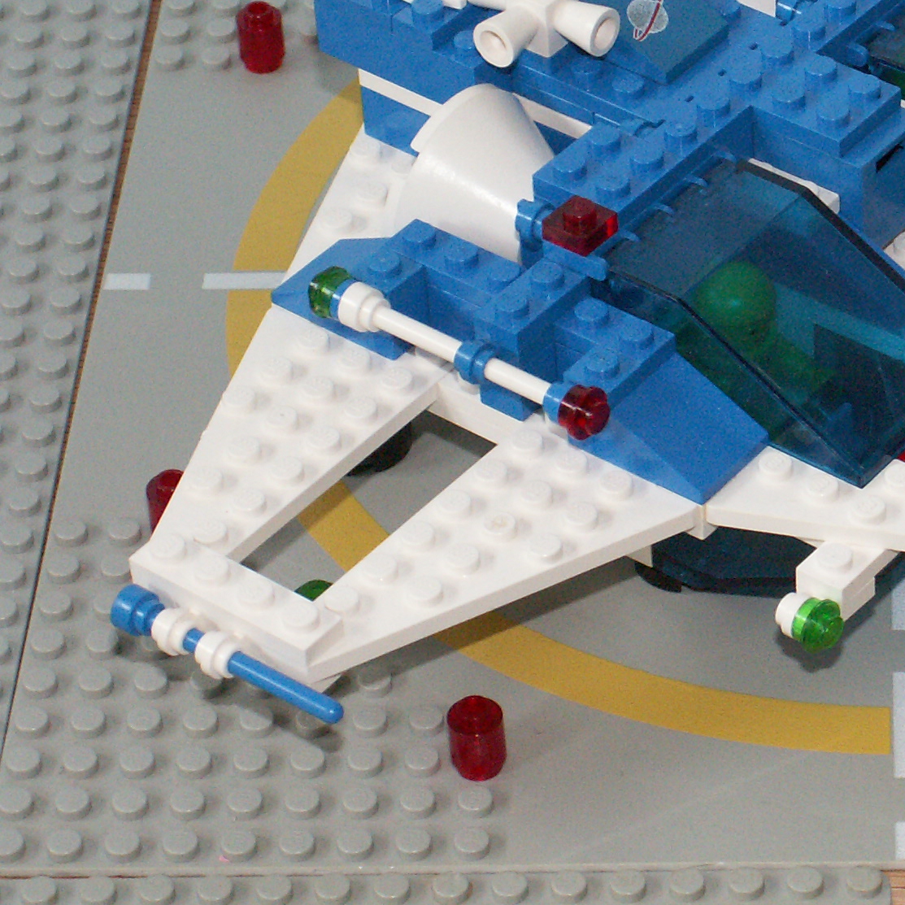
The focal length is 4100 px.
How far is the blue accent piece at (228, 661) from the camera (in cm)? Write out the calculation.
Edge pixels: (114, 599), (342, 713)
Actual span ~ 3.4 cm
Span in pixels = sqrt((342 - 114)**2 + (713 - 599)**2) = 255 px
Depth = focal length * actual span / span in pixels = 4100 * 3.4 / 255 = 54.7 cm
